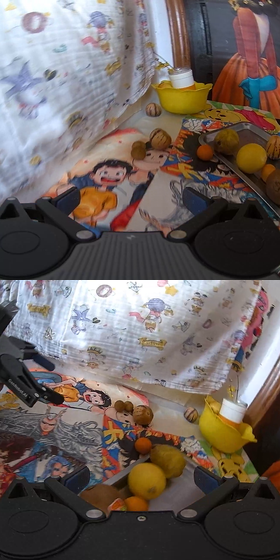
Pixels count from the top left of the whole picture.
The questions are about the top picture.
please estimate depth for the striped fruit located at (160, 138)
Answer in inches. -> 12.8 in.
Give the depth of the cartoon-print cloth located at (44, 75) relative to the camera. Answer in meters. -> 0.153 m.
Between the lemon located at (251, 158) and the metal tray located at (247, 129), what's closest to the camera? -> The lemon.
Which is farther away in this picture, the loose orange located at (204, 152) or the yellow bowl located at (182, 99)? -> The yellow bowl.
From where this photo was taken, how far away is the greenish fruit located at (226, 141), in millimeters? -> 278 mm.
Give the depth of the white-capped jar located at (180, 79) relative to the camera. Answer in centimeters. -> 48.0 cm.
